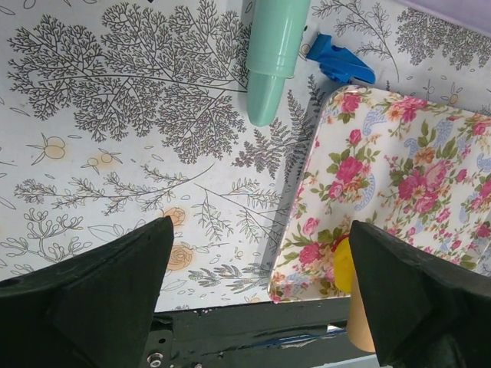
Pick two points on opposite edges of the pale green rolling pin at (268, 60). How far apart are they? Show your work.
Actual size ≈ 3.0 cm
Edges: (247, 57), (294, 64)
Size in the image = √((294 - 247)² + (64 - 57)²) = 48 px
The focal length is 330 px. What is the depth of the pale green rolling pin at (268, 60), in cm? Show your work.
Distance = focal length · actual size / size in the image = 330 · 3.0 / 48 = 20.6 cm
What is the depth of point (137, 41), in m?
0.197
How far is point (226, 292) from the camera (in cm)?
31.5
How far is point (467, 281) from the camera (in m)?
0.079
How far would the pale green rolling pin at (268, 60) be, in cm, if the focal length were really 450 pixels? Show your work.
Distance = focal length · actual size / size in the image = 450 · 3.0 / 48 = 28.1 cm
